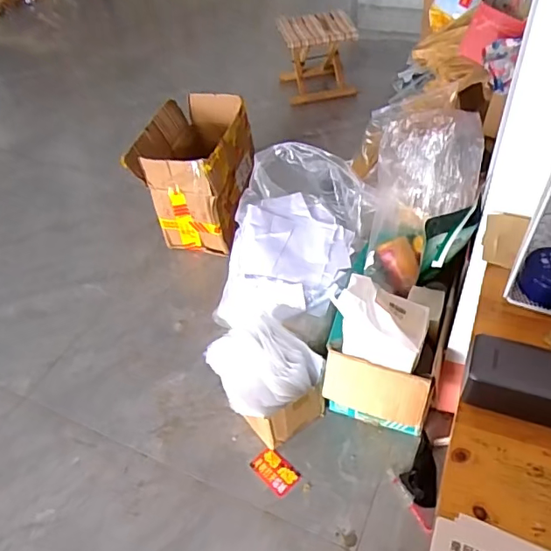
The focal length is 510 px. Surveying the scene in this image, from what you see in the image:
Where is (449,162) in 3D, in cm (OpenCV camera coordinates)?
(33.2, -21.6, 96.9)

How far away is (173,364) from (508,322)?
0.80m

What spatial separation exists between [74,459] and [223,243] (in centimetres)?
59.0

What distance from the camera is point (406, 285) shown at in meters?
1.00

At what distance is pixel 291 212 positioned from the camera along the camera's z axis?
42.52 inches

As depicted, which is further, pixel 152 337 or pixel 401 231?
pixel 152 337

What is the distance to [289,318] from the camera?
101.2cm

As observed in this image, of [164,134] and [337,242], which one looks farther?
[164,134]

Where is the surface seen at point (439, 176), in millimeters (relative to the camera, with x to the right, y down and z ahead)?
(322, -195, 996)

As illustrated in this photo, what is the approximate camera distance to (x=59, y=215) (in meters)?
1.56

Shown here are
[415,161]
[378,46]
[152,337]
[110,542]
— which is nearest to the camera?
[110,542]

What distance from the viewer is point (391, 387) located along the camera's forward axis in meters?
0.85

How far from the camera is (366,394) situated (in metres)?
0.87

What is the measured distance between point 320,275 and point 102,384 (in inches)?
21.15

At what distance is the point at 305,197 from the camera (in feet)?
3.63

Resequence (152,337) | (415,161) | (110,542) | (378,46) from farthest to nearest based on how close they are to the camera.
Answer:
(378,46) > (152,337) > (415,161) > (110,542)

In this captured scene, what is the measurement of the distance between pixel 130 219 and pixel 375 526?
0.99 meters

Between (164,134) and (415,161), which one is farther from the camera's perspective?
(164,134)

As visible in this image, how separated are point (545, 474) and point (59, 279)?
1.25 meters

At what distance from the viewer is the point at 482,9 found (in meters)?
1.05

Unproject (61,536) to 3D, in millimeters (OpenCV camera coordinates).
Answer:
(-387, 472, 918)

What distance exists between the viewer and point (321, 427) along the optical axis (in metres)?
1.01

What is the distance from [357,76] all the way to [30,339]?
1573 mm
